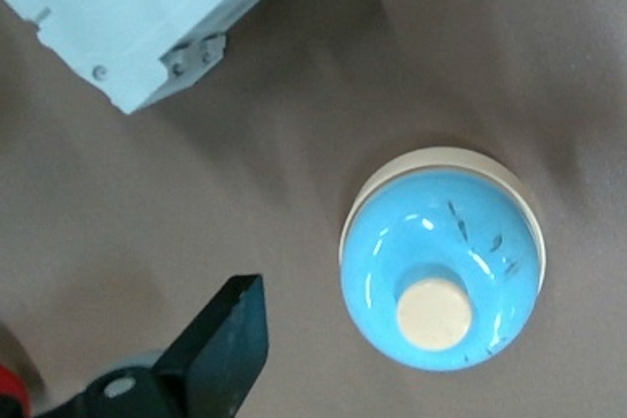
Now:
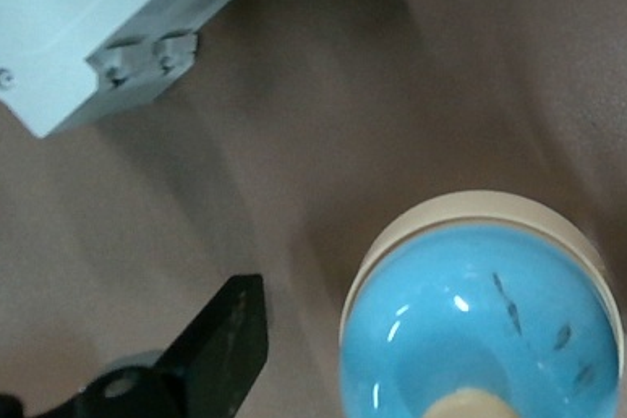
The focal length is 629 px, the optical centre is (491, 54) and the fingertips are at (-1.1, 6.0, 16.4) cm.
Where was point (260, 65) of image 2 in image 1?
[272, 56]
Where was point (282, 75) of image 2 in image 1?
[290, 63]
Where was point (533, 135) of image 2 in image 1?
[479, 103]
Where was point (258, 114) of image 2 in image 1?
[273, 92]
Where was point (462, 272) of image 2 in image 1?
[426, 203]
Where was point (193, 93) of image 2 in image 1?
[224, 78]
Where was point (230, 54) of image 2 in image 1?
[250, 48]
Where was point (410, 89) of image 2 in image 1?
[387, 72]
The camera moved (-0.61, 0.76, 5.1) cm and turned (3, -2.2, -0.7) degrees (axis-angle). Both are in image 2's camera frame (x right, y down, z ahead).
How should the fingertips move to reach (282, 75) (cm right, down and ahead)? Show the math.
Same point in image 1: (290, 63)
Lens distortion: small
With the camera's turn undone = (290, 63) rotated by (-3, 2.2, 0.7) degrees = (316, 93)
Shift in x = 316 − 282 = 34 px
Pixels from centre = 316 − 491 = -175 px
Depth = (focal length × move right − pixels from centre × move ahead) ÷ shift = (629 × (-0.61) − (-175) × 5.1) ÷ 34 = (-383.69 − (-892.5)) ÷ 34 = 508.81 ÷ 34 = 15.0 cm
Right of the camera = (x − centre x) × depth ÷ focal length = (282 − 491) × 15.0 ÷ 629 = -5.0 cm
Down from the camera = (y − centre y) × depth ÷ focal length = (75 − 54) × 15.0 ÷ 629 = 0.5 cm
Offset = (right, down, depth) − fingertips = (-5.0, 0.5, 15.0) − (-1.1, 6.0, 16.4) = (-3.9, -5.5, -1.4) cm
Would the fingertips close on that exact spot? no
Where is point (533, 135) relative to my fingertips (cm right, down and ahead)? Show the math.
Same point in image 1: (479, 103)
Lens distortion: small
With the camera's turn undone = (479, 103) rotated by (-3, 2.2, 0.7) degrees = (502, 136)
Shift in x = 502 − 533 = -31 px
Pixels from centre = 502 − 491 = 11 px
Depth = (focal length × move right − pixels from centre × move ahead) ÷ shift = (629 × (-0.61) − 11 × 5.1) ÷ (-31) = (-383.69 − 56.1) ÷ (-31) = -439.79 ÷ (-31) = 14.2 cm
Right of the camera = (x − centre x) × depth ÷ focal length = (533 − 491) × 14.2 ÷ 629 = 0.9 cm
Down from the camera = (y − centre y) × depth ÷ focal length = (135 − 54) × 14.2 ÷ 629 = 1.8 cm
Offset = (right, down, depth) − fingertips = (0.9, 1.8, 14.2) − (-1.1, 6.0, 16.4) = (2.0, -4.2, -2.2) cm
Would the fingertips close on that exact spot? no
